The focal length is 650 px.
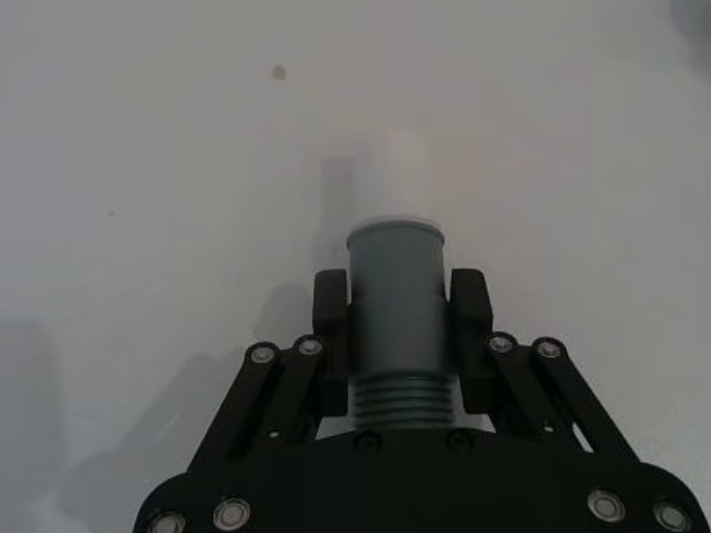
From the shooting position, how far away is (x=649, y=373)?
6.81 inches

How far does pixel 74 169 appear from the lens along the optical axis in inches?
7.40

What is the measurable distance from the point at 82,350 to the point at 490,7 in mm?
170

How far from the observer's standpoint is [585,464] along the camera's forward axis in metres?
0.107

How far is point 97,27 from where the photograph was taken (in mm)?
206

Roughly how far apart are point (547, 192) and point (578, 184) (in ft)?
0.035

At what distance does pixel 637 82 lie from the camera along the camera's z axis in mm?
209

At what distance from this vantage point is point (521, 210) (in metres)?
0.191

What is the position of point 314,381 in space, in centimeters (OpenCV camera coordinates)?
(-0.9, 2.5, 14.5)

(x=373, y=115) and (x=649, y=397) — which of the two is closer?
(x=649, y=397)

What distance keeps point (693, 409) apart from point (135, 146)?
172 millimetres

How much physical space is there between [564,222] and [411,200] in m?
0.051

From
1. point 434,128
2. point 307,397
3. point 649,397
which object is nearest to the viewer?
point 307,397

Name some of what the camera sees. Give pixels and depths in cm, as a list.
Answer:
- white-tipped pipe (393, 256): 16.4 cm

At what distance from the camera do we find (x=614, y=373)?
173 millimetres

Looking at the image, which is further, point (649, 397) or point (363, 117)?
point (363, 117)

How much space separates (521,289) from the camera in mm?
182

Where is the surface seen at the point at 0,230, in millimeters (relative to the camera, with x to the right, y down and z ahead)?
(-98, -10, 181)
